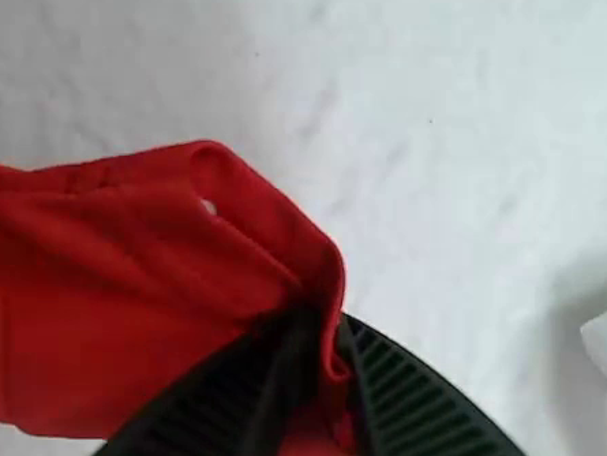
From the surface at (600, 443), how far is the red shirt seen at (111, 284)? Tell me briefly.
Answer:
The distance is about 180 mm.
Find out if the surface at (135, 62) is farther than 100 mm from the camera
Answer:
Yes
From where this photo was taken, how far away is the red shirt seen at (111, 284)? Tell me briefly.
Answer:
I'd say 155 mm.
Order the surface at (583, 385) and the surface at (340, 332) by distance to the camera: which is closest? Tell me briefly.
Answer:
The surface at (340, 332) is the nearer one.
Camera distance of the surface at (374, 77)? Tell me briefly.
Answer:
195 mm from the camera.
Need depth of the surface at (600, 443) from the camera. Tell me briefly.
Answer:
Depth: 217 mm.
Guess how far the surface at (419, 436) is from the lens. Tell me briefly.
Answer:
That's 94 mm.
